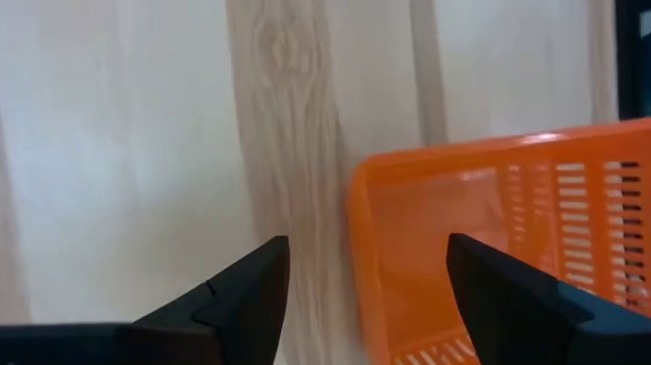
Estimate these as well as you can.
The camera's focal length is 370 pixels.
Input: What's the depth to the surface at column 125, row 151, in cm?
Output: 16 cm
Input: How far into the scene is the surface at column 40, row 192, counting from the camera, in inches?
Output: 6 in
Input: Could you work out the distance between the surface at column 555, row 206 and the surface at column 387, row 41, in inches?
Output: 5 in
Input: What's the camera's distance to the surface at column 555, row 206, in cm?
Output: 21 cm
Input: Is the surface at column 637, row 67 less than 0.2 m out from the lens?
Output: no
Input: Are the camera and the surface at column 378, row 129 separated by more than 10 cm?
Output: yes
